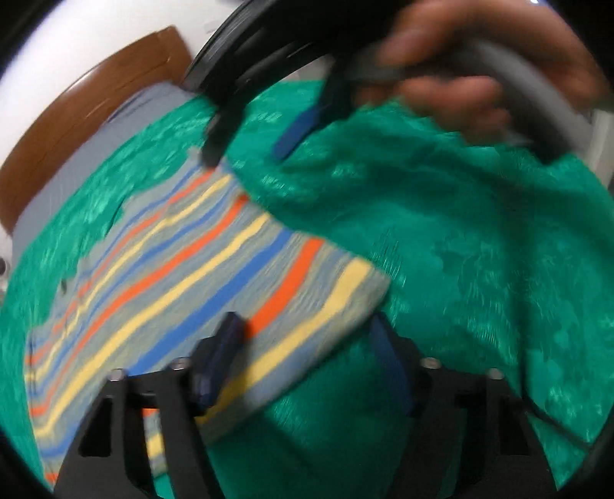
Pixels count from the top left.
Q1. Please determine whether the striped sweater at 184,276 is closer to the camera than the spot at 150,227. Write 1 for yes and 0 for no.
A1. 1

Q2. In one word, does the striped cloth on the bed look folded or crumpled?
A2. Folded

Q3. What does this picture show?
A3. A striped piece of cloth lies on a shiny green bedspread, with a hand holding a black device above it and black gripper fingers at the bottom edge.

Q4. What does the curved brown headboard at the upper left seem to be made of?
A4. It seems to be made of wood.

